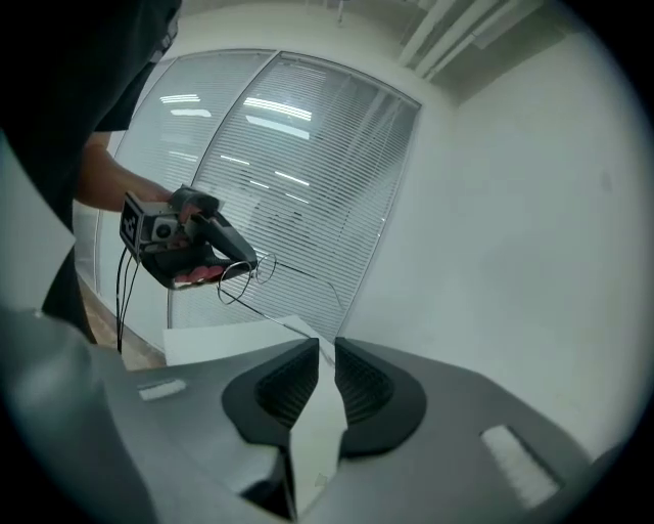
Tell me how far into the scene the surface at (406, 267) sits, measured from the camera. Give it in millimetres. 656 millimetres.
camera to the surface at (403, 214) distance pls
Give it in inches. 27.6 inches.
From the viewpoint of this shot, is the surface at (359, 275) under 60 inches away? Yep.
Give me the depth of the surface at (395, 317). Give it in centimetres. 64.2 centimetres.
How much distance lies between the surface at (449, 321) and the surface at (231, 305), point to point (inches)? 40.0 inches.
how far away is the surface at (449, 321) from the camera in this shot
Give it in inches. 19.1 inches.
